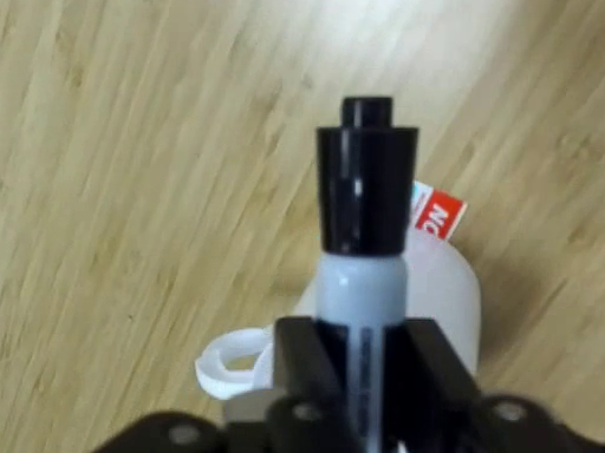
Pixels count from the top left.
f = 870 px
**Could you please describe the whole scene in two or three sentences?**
A black gripper holds a marker with a black cap and a white body in front of a white mug. A small red and white tag or label with lettering shows near the mug's rim. Everything is seen against a light wood-grain surface.

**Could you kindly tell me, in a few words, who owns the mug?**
Sorry, the photo can't show that.

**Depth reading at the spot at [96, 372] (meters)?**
0.414 meters

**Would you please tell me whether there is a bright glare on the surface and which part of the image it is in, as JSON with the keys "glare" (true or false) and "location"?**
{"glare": true, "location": "top"}

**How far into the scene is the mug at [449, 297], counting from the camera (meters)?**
0.300 meters

